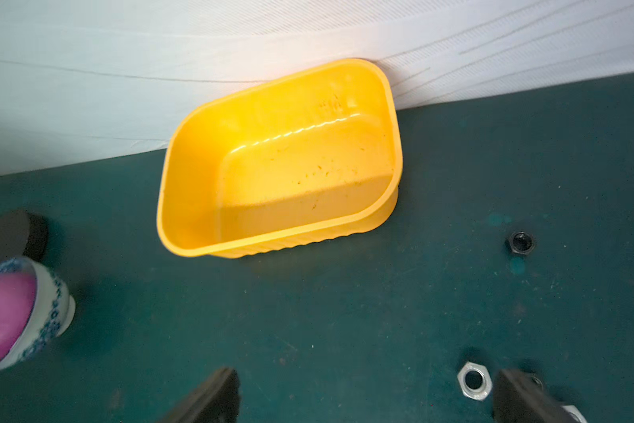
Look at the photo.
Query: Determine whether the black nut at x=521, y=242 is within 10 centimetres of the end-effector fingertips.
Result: No
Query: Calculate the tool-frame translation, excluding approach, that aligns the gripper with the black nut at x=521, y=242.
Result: Right by 14.9 centimetres and down by 2.7 centimetres
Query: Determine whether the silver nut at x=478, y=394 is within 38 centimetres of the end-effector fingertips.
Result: Yes
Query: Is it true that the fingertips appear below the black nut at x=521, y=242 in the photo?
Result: Yes
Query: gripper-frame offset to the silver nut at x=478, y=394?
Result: Right by 9.5 centimetres, down by 11.1 centimetres and forward by 7.4 centimetres
